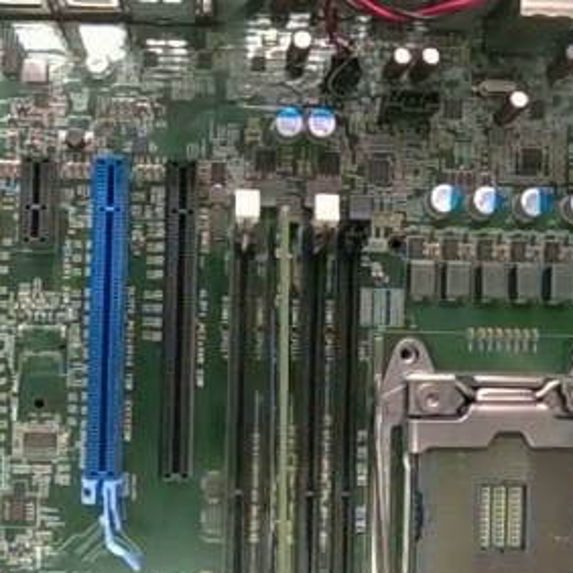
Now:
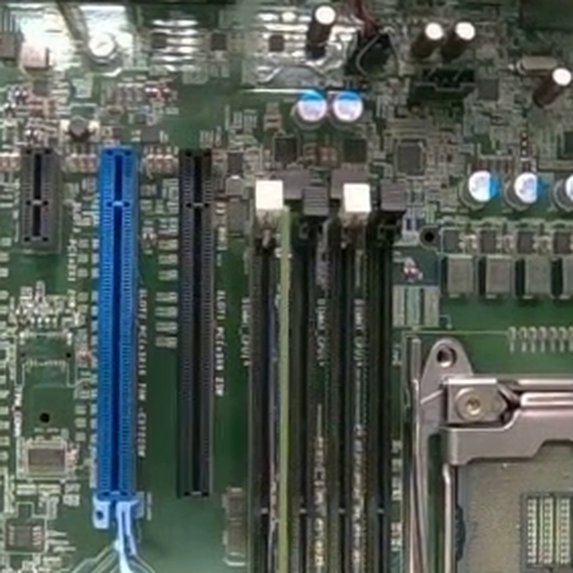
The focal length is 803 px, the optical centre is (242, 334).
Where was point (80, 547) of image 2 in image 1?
[69, 522]
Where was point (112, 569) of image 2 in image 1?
[99, 543]
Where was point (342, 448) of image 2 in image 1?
[311, 436]
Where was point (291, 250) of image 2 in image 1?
[268, 254]
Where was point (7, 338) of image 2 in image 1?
[6, 330]
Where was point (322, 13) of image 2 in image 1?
[299, 37]
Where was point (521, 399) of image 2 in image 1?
[477, 394]
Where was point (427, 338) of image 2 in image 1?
[392, 336]
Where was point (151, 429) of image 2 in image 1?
[136, 416]
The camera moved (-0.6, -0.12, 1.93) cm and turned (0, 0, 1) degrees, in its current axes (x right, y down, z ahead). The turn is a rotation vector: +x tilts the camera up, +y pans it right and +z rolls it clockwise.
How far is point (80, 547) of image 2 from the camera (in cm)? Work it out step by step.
Same point in image 1: (69, 522)
Lens distortion: small
With the camera's turn undone = (69, 522) rotated by (0, 0, -1) degrees = (72, 525)
Shift in y = 525 − 547 = -22 px
Pixels from centre = 525 − 334 = 191 px
Depth = (focal length × move down − pixels from centre × move ahead) / shift = (803 × (-0.12) − 191 × 1.93) / (-22) = (-96.36 − 368.63) / (-22) = -464.99 / (-22) = 21.1 cm
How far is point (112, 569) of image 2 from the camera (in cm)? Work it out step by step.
Same point in image 1: (99, 543)
Lens distortion: small
With the camera's turn undone = (99, 543) rotated by (0, 0, -1) degrees = (103, 545)
Shift in y = 545 − 569 = -24 px
Pixels from centre = 545 − 334 = 211 px
Depth = (focal length × move down − pixels from centre × move ahead) / shift = (803 × (-0.12) − 211 × 1.93) / (-24) = (-96.36 − 407.23) / (-24) = -503.59 / (-24) = 21.0 cm
